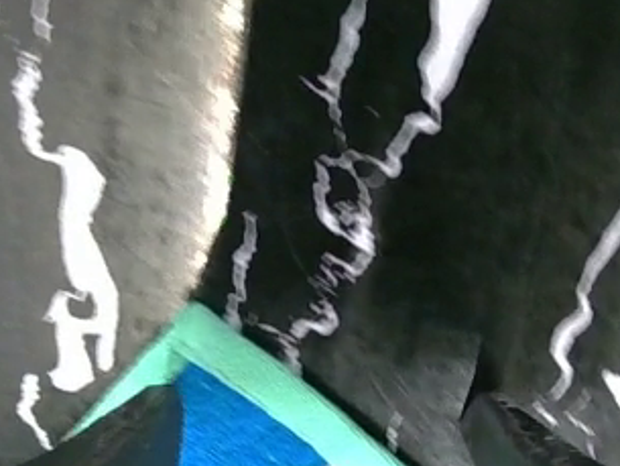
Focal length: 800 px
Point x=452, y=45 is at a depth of 123 millimetres.
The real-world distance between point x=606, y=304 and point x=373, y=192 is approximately 45 millimetres.
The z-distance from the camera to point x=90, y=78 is 135 millimetres.
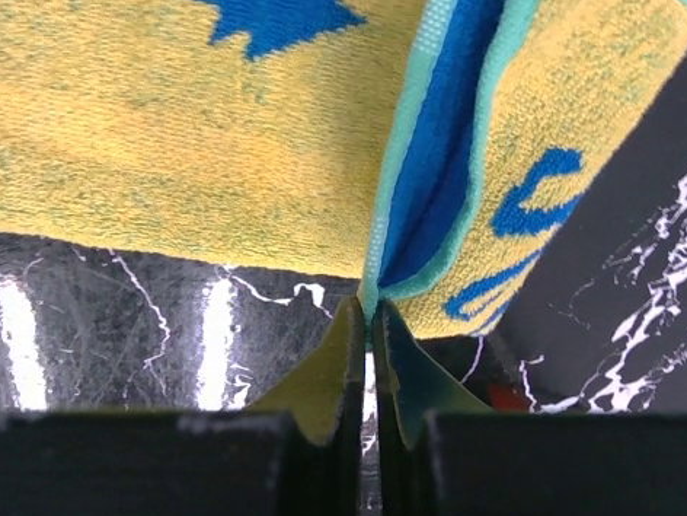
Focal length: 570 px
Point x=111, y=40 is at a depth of 126 millimetres.
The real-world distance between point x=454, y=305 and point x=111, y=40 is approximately 107 millimetres.
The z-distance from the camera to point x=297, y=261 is 171 millimetres.
